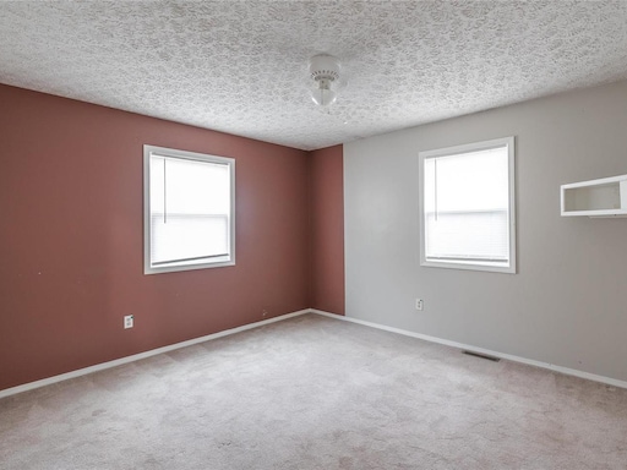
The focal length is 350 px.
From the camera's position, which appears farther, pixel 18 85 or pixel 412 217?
pixel 412 217

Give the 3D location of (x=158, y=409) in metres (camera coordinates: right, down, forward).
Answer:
(-1.12, 1.27, 2.64)

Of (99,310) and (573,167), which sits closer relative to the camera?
(573,167)

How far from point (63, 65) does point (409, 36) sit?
2449 millimetres

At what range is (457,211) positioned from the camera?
12.1ft

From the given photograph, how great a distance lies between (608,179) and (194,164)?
3927 millimetres

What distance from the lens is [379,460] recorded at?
194 centimetres

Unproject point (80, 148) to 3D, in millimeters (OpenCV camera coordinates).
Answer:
(-2104, -786, 3350)

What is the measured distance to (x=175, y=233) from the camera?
4.02 metres

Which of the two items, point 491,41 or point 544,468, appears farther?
point 491,41

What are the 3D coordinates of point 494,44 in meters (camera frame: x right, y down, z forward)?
(1.18, -1.24, 2.16)

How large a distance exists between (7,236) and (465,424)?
3754 millimetres

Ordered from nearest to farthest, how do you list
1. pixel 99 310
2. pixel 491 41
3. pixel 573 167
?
pixel 491 41 → pixel 573 167 → pixel 99 310

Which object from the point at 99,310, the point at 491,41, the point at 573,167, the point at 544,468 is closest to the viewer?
the point at 544,468

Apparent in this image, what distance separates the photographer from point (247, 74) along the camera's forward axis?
2.71 meters

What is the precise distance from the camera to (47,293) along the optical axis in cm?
318

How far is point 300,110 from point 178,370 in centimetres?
275

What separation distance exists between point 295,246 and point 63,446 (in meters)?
3.44

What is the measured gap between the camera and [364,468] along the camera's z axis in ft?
6.21

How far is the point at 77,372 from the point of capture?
3.32 m

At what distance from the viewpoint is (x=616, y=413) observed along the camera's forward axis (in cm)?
225

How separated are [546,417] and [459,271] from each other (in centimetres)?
164

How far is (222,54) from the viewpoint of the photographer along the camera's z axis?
7.94ft
